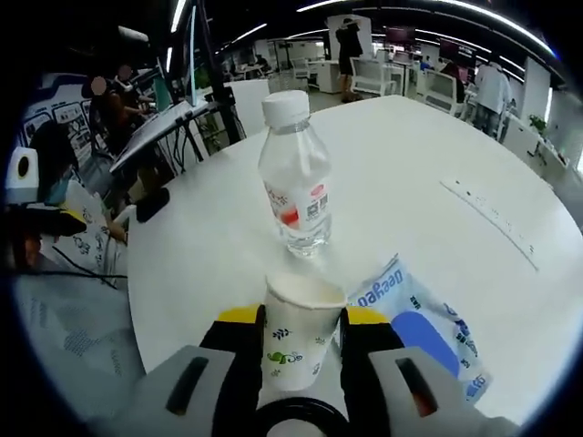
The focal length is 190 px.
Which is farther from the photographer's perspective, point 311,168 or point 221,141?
point 221,141

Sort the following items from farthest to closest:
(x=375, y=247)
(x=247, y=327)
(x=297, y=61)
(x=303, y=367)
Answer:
1. (x=297, y=61)
2. (x=375, y=247)
3. (x=303, y=367)
4. (x=247, y=327)

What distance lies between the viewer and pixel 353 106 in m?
0.584

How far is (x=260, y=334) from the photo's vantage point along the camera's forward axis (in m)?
0.080

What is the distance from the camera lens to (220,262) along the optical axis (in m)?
0.240

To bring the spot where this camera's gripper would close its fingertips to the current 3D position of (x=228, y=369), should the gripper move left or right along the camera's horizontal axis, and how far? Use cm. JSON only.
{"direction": "left", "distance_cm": 3.6}

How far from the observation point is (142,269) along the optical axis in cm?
24.4

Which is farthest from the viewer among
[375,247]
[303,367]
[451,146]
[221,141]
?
[221,141]

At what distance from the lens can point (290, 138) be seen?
5.02 inches

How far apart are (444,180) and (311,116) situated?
1.410 ft

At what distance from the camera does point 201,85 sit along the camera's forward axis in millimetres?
1959

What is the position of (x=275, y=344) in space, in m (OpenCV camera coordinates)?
(-0.015, 0.076, 0.101)

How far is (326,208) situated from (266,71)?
5953mm

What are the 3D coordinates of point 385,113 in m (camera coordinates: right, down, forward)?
(0.289, -0.366, 0.524)

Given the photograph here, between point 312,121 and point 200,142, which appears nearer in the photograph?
point 312,121

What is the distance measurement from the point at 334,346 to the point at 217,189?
32.8cm

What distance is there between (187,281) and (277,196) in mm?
185

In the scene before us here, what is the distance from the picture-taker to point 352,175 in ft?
1.055

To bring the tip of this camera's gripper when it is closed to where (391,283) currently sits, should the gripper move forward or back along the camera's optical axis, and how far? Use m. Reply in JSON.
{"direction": "forward", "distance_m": 0.048}

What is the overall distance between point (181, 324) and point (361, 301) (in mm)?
216

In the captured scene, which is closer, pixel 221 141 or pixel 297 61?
pixel 221 141

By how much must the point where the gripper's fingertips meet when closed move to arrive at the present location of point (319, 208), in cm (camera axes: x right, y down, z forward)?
(0.6, -6.8, 3.8)

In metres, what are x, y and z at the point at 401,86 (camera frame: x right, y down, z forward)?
(1.783, -2.380, 2.401)

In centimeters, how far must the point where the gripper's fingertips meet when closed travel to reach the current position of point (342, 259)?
10.3

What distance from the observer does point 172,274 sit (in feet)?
0.767

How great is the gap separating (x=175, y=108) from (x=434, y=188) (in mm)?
705

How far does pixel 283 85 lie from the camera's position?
158.37 inches
